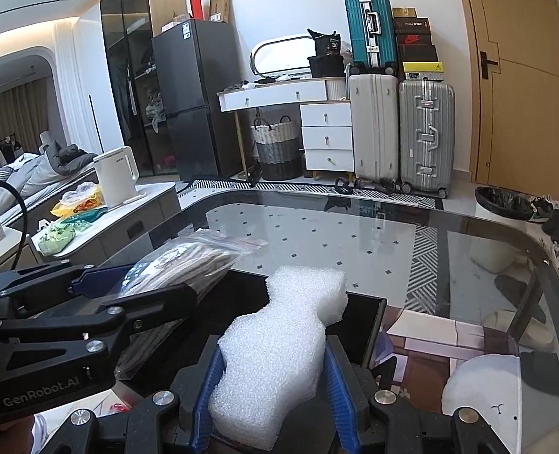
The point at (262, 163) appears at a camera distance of 2199 mm.
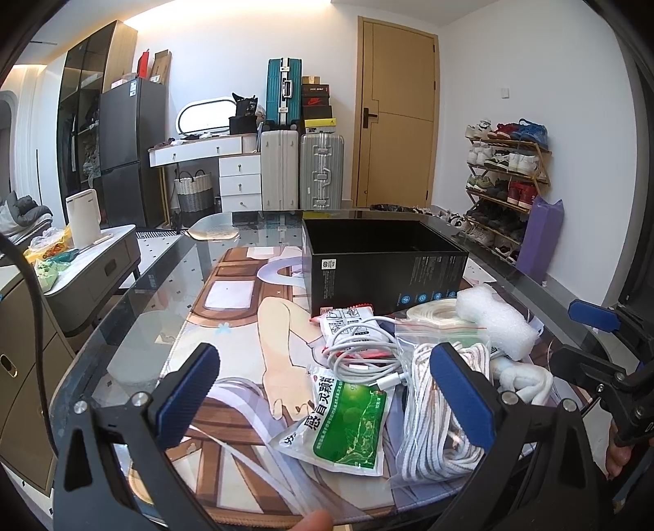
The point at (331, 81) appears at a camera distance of 1885 mm.
